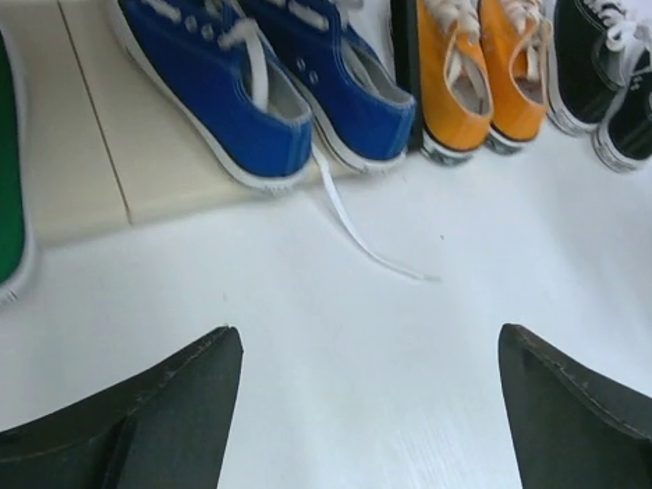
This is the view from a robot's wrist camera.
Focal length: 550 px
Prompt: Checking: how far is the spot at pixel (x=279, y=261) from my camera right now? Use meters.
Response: 0.435 meters.

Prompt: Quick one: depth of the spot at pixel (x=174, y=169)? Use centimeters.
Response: 41.9 centimeters.

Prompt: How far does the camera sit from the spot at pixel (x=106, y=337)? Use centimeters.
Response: 38.0 centimeters.

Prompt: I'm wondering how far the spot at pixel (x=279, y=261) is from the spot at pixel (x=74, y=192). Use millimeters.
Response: 153 millimeters.

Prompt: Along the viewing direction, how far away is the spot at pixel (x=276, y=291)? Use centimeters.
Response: 42.3 centimeters.

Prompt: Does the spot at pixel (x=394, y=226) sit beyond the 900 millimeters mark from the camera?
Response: No.

